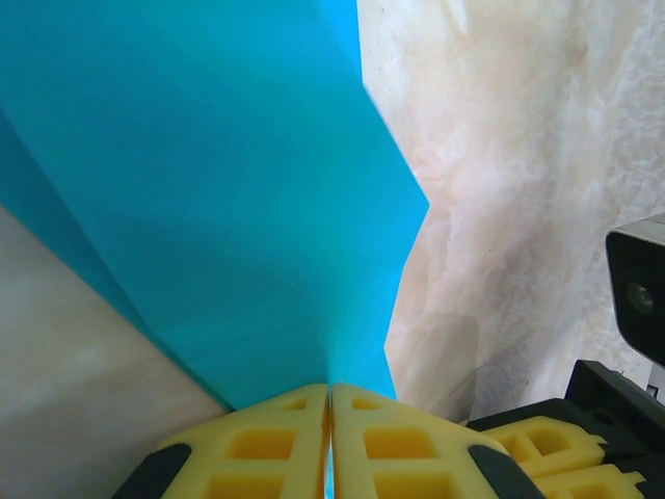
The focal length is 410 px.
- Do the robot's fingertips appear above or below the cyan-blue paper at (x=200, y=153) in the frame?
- below
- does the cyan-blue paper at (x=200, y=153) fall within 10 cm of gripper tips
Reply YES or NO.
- YES
